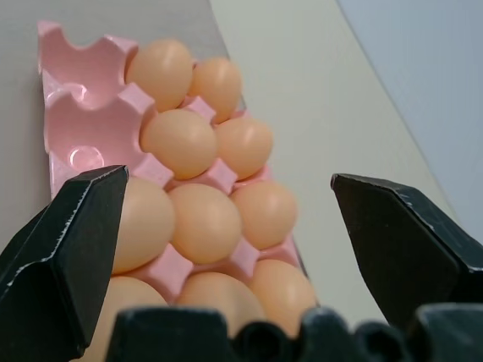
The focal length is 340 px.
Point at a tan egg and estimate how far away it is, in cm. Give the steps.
Location: (209, 224)
Edges: (204, 185), (208, 262)
Size in pixels = sqrt((208 - 204)**2 + (262 - 185)**2) = 77 px
True size ~ 3.7 cm
Depth = focal length * true size / size in pixels = 340 * 3.7 / 77 = 16.3 cm
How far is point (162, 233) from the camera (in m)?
0.140
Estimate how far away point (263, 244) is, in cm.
18.7
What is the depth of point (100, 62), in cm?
19.7
